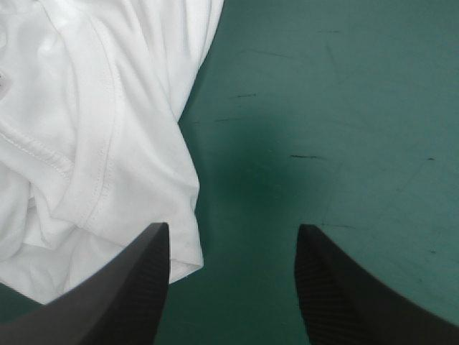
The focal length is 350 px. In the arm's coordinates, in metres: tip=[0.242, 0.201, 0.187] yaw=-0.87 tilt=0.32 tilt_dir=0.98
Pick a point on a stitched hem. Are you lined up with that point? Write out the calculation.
Stitched hem: pixel (108, 144)
Where the gripper would land: (244, 196)
Offset right in the image ≈ -0.079 m
Offset up in the image ≈ 0.033 m
Image right, in the arm's axes = (cos(yaw), sin(yaw)) = (cos(-0.87), sin(-0.87)) = (0.645, -0.764)
Image up, in the arm's axes = (-sin(yaw), cos(yaw)) = (0.764, 0.645)
Move = offset right × image right + offset up × image up = -0.079 × (0.645, -0.764) + 0.033 × (0.764, 0.645) = (-0.026, 0.082) m
Target = tip + move = (0.242, 0.201) + (-0.026, 0.082) = (0.216, 0.283) m
Length of the move = √((-0.026)² + 0.082²) = 0.086 m
Lined up (within 0.02 m)? 0.086 ≥ 0.02, so no
